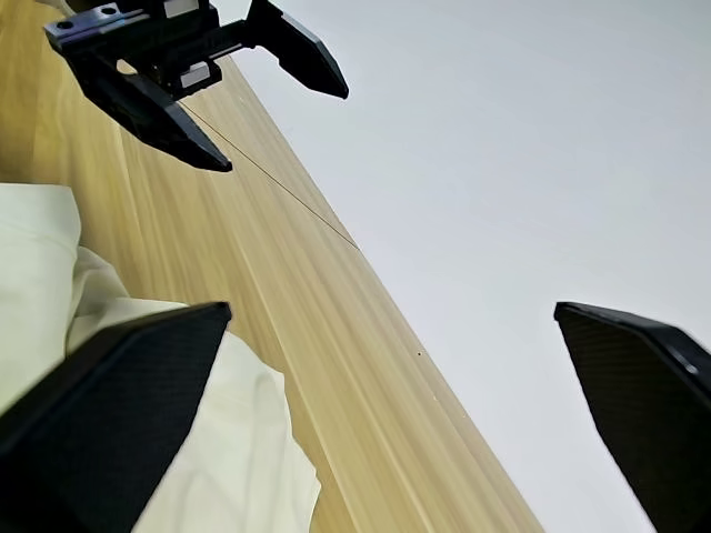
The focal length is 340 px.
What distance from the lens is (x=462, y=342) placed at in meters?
0.661

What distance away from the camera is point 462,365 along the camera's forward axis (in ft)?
2.139

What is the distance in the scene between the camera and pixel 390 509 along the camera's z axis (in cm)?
31.6

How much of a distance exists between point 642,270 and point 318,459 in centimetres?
64.3

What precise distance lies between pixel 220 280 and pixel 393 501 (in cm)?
27.3

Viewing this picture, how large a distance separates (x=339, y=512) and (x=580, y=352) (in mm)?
258

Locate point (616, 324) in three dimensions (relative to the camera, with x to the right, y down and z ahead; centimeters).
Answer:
(5.3, 0.9, 7.0)

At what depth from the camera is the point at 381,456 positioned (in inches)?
14.09

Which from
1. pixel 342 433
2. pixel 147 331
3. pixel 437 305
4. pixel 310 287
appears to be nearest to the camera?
pixel 147 331

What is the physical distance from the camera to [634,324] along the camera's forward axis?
2.60 inches

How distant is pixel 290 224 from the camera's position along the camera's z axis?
57.0 centimetres

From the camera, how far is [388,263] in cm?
73.5

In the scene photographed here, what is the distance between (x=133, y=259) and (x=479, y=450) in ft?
1.902

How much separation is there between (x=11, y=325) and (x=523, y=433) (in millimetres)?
671

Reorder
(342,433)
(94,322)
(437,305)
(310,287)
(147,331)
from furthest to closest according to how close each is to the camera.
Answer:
(437,305) > (310,287) > (342,433) > (94,322) > (147,331)

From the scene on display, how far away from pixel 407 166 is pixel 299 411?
0.615 meters

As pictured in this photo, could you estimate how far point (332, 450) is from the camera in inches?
12.14

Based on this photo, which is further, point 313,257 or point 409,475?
point 313,257

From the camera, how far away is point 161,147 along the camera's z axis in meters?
0.164

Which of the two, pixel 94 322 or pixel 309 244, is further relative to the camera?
pixel 309 244

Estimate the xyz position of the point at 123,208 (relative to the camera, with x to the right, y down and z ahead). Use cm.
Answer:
(-20.4, -6.5, 29.1)

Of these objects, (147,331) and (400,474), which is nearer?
(147,331)

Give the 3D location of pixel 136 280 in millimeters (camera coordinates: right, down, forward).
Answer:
(-169, -2, 255)
